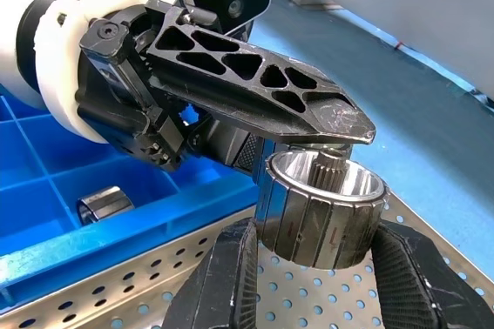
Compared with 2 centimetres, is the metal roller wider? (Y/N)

Y

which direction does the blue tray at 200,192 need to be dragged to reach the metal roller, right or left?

Right

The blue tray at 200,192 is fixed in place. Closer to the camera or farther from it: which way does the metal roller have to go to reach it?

Farther

